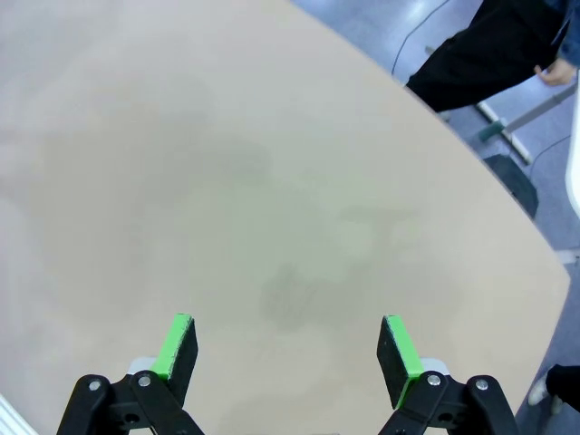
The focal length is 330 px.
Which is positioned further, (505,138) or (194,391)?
(505,138)

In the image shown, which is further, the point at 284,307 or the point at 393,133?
the point at 393,133

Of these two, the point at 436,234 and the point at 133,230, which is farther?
the point at 436,234

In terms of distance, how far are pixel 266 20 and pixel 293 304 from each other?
0.340m

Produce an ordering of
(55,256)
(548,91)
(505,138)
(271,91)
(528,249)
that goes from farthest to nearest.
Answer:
(548,91) > (505,138) > (528,249) > (271,91) > (55,256)

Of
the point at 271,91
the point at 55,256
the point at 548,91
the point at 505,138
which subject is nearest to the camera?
the point at 55,256

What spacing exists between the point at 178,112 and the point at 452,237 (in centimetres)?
33.6

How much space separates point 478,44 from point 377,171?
0.693m

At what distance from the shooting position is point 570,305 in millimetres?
1455

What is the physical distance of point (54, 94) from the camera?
0.965 feet

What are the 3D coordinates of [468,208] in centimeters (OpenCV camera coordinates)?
(21.8, -1.8, 36.6)

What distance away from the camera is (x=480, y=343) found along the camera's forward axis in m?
0.337

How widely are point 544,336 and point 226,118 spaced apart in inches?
20.56

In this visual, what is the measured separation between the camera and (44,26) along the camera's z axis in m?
0.304

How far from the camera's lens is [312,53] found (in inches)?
14.24

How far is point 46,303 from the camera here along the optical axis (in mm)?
259

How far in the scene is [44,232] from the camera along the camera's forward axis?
270 mm

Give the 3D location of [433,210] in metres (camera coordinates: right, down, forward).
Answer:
(0.163, -0.015, 0.353)

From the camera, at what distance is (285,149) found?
33.1 cm

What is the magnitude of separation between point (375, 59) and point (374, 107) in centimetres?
134.1

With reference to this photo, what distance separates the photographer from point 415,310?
32.8 cm

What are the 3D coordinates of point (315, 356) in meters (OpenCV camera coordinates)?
(0.024, 0.129, 0.301)

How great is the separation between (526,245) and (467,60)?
2.120 feet
